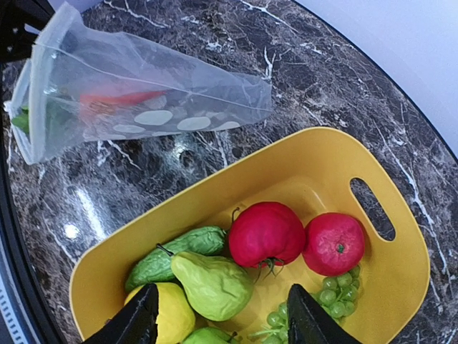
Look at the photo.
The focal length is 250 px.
1. Is the yellow bin at (304, 171) located up or down from the red fruit at (334, 247), as seen in the picture?
up
2. Is advancing the gripper 11 cm enough to take its fingertips past the yellow bin at (304, 171)? Write 1 for yes and 0 for no.
0
3. Does a forward move of 5.1 cm take the gripper's fingertips past the red fruit at (334, 247)? Write 1 for yes and 0 for no.
0
4. In this photo, is the gripper on the left or the right side of the red fruit at (334, 247)?
left
5. If the gripper wants to line up with the yellow bin at (304, 171), which way should it move laterally?
right
